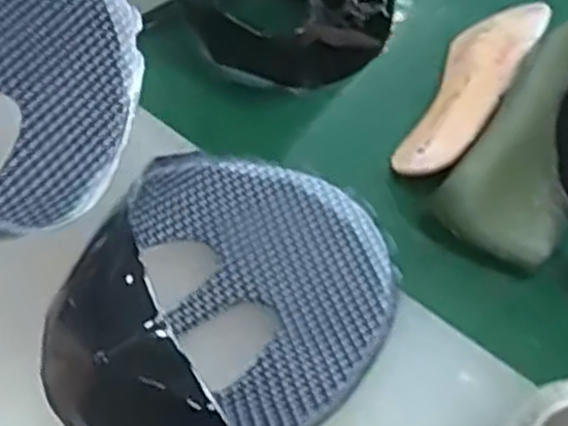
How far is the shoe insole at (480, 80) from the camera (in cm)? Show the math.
Endpoints: (520, 4), (409, 178)
Actual size ~ 13.2 cm
Apparent size = sqrt((520 - 409)**2 + (178 - 4)**2) = 206 px
Focal length ~ 810 px
Depth = focal length * actual size / apparent size = 810 * 13.2 / 206 = 51.9 cm
